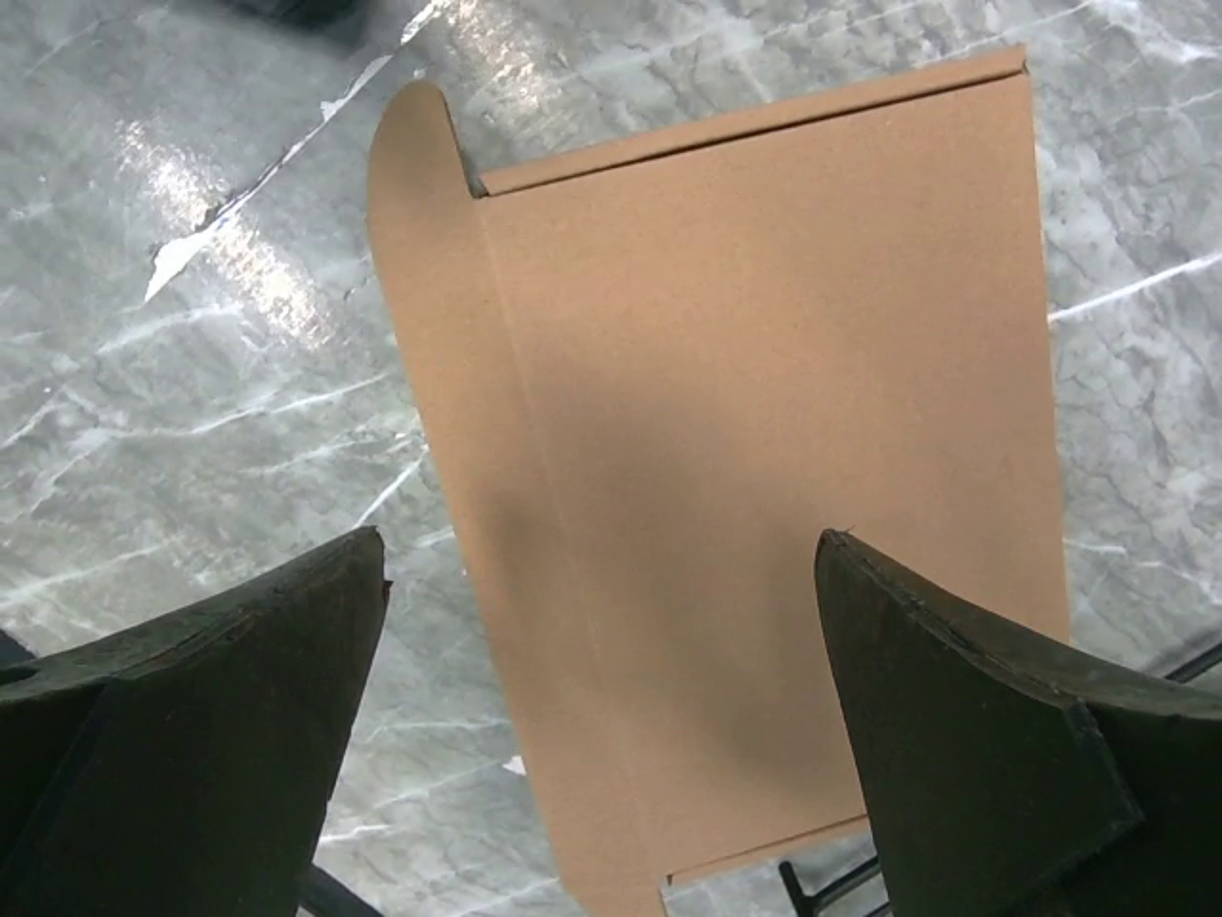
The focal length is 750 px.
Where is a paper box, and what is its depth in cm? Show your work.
Pixel: (764, 440)
Edge pixels: (697, 122), (754, 861)
Apparent span = √((754 - 697)² + (861 - 122)²) = 741 px
Physical span ≈ 20.2 cm
Distance = focal length × physical span / apparent span = 750 × 20.2 / 741 = 20.4 cm
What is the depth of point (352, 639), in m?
0.13
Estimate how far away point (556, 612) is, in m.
0.19
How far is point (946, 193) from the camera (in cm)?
17.9
